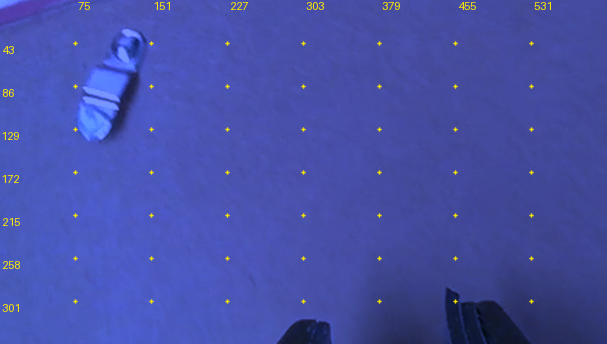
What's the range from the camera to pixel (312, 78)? 12.4cm
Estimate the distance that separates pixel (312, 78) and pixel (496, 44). 3.6cm
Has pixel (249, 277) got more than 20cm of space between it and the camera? No
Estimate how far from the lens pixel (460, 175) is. 11.3cm
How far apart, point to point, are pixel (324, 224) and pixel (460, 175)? 2.7cm
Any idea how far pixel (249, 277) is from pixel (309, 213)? 1.6cm
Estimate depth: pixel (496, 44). 11.6cm
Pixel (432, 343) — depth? 10.9cm
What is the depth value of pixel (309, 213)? 11.9cm
